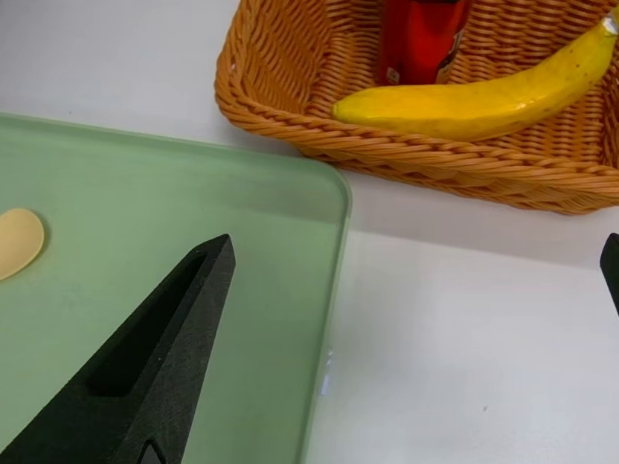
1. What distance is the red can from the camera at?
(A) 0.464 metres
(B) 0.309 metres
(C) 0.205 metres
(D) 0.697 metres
B
